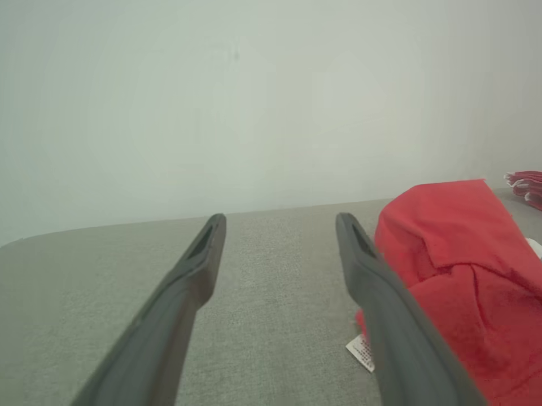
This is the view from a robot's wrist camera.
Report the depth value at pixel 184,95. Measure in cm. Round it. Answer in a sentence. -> In this image, the depth of pixel 184,95 is roughly 53 cm.
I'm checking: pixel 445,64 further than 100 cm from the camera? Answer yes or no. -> no
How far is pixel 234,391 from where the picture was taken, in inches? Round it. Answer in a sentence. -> The range from the camera to pixel 234,391 is 7 in.
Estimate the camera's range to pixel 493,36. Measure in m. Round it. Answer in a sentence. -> The range from the camera to pixel 493,36 is 0.57 m.
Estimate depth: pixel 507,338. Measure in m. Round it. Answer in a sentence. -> The camera sees pixel 507,338 at a depth of 0.18 m.
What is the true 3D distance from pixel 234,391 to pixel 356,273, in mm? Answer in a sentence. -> Measured in 3D, the distance from pixel 234,391 to pixel 356,273 is 164 mm.
